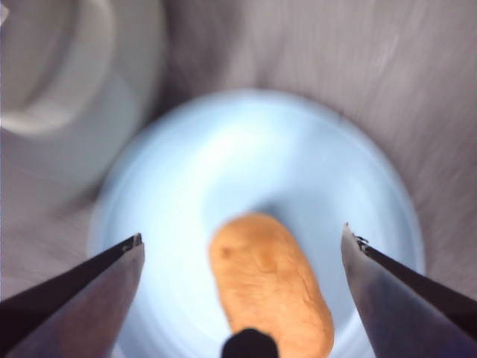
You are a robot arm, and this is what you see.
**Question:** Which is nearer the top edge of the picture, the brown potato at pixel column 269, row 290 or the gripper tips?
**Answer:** the gripper tips

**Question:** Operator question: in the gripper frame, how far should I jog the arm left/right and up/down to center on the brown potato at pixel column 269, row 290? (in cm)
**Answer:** 1.2 cm right / 3.8 cm down

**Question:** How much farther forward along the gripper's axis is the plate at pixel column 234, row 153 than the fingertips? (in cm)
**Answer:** 10.4 cm

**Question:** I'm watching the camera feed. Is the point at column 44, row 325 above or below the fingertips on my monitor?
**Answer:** below

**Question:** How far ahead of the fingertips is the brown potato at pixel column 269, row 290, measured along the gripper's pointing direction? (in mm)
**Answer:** 18 mm

